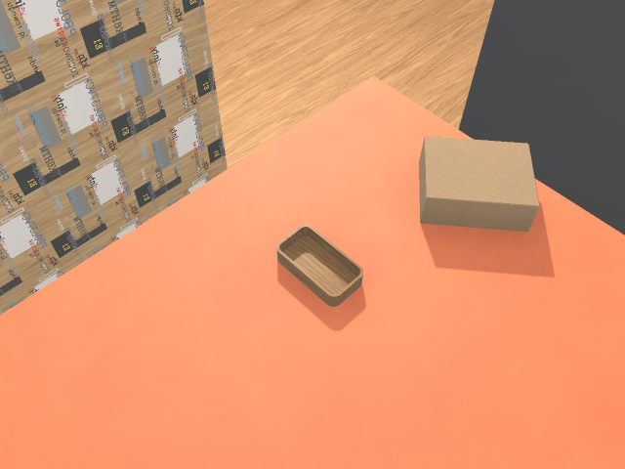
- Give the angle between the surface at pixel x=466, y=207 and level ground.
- ~90 deg.
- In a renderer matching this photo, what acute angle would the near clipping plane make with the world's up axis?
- ~53 deg.
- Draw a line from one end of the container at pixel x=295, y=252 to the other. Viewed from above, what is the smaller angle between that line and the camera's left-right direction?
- ~45 deg.
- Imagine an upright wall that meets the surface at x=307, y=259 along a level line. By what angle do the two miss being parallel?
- ~90 deg.
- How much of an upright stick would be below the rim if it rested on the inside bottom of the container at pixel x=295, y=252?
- ~0.6 in.
